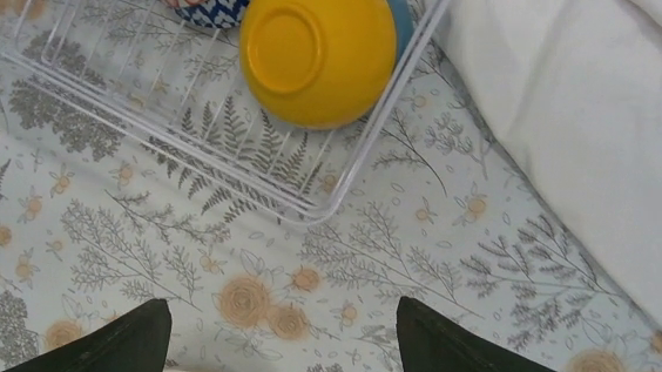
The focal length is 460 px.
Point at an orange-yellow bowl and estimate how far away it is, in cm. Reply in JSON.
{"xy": [318, 32], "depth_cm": 27.1}
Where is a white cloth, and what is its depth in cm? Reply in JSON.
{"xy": [556, 56], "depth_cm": 33.1}
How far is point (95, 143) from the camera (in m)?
0.408
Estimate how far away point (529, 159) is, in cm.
33.6
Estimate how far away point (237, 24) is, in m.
0.360
